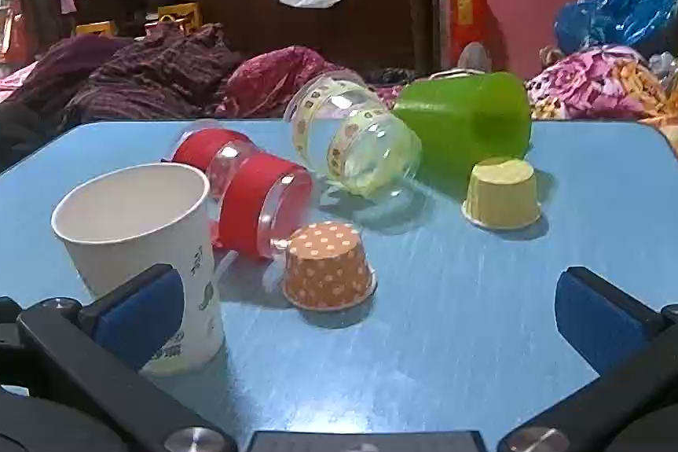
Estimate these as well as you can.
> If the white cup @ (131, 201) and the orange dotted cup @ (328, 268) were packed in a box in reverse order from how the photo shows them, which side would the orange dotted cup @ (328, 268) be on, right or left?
Left
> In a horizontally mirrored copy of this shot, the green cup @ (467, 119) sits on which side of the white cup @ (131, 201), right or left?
Left
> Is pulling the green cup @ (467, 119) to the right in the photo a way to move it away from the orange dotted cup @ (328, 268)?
Yes
